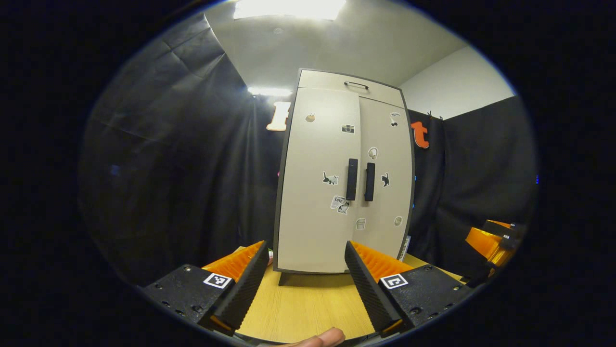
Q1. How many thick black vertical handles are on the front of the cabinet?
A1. There are two thick black vertical handles.

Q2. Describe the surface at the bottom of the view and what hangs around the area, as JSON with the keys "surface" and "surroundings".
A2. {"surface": "light wooden tabletop", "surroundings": "black curtains"}

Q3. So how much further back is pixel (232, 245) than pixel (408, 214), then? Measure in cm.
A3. approx. 24.0 cm

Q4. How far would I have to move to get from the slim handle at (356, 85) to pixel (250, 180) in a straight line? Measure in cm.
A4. approx. 99.5 cm

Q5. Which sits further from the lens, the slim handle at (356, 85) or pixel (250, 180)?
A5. pixel (250, 180)

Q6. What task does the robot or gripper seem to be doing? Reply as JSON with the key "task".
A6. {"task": "approaching a cabinet, possibly to open it"}

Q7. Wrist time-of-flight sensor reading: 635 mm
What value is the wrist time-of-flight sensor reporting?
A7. The wrist time-of-flight sensor is reporting 635 mm.

